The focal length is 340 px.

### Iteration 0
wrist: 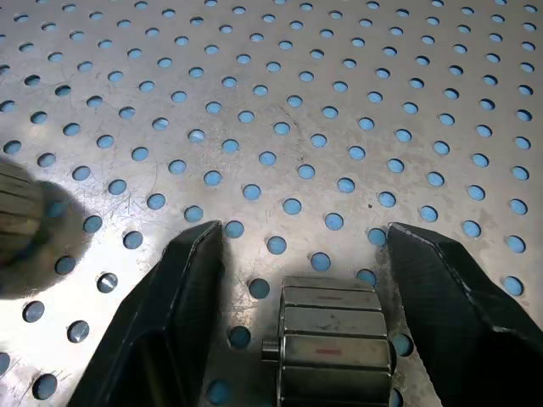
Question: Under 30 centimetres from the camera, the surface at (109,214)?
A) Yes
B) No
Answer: A

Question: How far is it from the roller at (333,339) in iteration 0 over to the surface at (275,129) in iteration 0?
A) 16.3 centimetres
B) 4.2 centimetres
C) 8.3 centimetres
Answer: C


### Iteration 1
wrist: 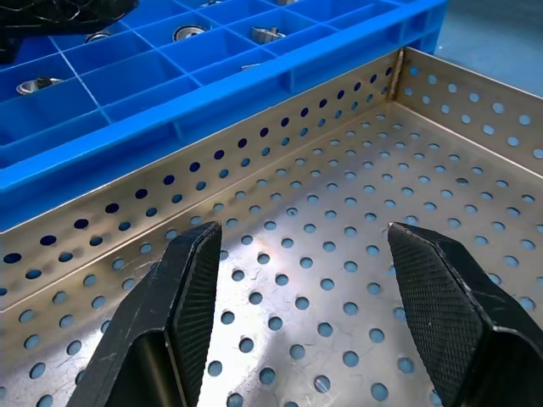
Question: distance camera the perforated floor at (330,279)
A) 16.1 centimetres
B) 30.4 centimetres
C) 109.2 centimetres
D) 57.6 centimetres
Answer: A

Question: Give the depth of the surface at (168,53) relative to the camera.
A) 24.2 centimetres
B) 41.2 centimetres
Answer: A

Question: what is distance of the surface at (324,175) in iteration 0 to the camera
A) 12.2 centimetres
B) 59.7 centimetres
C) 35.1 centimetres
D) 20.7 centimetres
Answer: A

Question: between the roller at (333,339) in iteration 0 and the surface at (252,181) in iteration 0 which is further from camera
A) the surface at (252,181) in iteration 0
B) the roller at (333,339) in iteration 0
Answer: A

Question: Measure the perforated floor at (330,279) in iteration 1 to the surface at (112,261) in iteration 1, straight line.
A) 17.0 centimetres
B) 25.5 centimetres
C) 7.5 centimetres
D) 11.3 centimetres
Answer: D

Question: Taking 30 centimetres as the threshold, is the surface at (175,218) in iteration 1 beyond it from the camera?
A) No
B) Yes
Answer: A

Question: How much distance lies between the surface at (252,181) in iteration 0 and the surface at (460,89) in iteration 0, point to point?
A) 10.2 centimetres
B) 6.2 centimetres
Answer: A

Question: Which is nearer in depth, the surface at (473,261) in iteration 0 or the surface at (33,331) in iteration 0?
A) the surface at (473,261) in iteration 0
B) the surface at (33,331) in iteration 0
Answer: A

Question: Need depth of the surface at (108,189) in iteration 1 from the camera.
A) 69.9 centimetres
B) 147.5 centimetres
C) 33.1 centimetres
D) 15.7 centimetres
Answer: D

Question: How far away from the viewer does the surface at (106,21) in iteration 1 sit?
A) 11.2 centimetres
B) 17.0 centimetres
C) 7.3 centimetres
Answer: B

